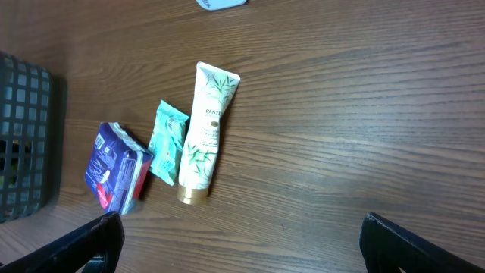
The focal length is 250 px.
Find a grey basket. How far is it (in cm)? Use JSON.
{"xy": [26, 79], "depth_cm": 53.5}
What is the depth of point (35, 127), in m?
0.548
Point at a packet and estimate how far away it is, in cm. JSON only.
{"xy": [165, 146], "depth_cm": 42.5}
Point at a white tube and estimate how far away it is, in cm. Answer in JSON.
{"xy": [216, 82], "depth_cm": 36.6}
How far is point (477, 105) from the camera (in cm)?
26.7
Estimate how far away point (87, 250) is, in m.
0.074
